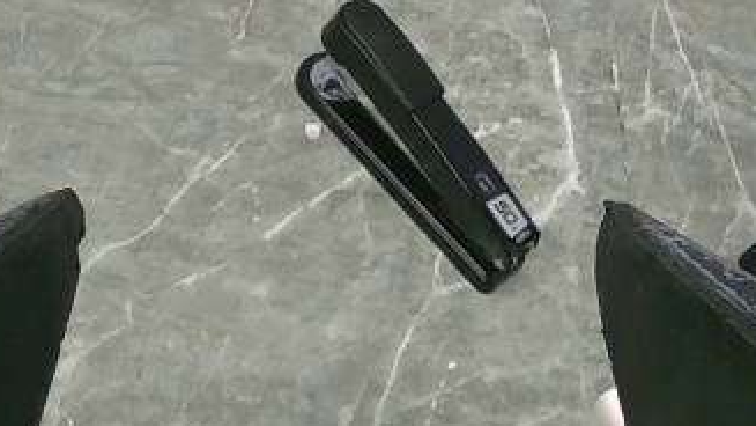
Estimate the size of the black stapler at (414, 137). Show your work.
Physical size: about 14.7 cm
Opposite edges: (322, 30), (522, 263)
Size in pixels = sqrt((522 - 322)^2 + (263 - 30)^2) = 307 px
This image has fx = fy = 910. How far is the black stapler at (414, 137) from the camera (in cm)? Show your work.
Distance = focal length * physical size / size in pixels = 910 * 14.7 / 307 = 43.6 cm
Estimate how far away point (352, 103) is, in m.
0.466
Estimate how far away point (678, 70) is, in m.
0.573
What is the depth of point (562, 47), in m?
0.555
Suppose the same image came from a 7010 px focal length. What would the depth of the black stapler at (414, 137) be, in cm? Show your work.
Distance = focal length * physical size / size in pixels = 7010 * 14.7 / 307 = 335.7 cm
